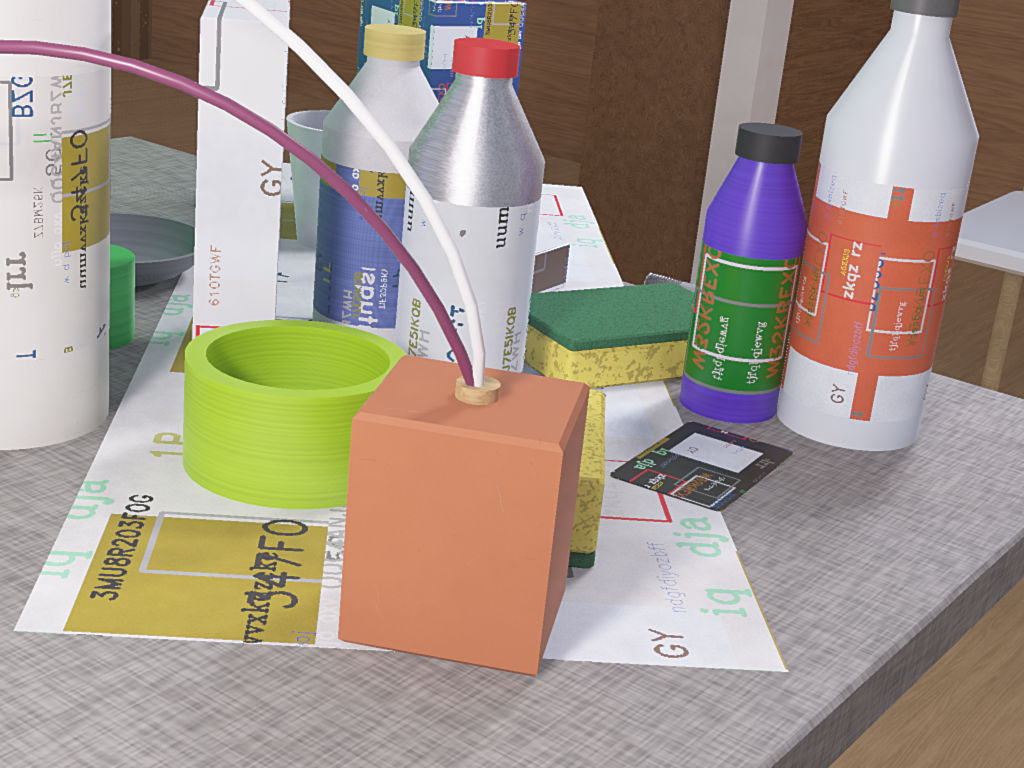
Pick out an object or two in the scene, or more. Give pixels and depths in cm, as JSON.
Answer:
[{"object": "sponge", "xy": [610, 334], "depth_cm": 77.5}]

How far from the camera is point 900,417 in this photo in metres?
0.74

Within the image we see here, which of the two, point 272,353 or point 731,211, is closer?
point 272,353

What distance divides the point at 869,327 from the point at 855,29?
8.159 feet

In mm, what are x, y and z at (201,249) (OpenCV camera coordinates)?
(-137, -59, 686)

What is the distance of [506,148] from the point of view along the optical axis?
2.280ft

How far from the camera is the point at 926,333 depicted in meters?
0.72

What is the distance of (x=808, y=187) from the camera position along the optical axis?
3.09m

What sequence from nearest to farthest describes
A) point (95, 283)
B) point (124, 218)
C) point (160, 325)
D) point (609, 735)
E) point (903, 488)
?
1. point (609, 735)
2. point (95, 283)
3. point (903, 488)
4. point (160, 325)
5. point (124, 218)

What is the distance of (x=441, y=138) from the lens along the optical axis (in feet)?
2.29

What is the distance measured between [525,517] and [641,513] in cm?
15.8

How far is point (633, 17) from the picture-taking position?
301.1 centimetres

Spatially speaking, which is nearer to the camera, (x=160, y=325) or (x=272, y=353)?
(x=272, y=353)

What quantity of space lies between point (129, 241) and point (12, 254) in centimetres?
29.5

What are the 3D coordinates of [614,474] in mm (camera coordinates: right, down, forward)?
(45, 40, 680)

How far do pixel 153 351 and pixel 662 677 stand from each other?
353mm

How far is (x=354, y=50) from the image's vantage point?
15.826 feet

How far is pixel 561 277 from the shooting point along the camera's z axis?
0.93 m
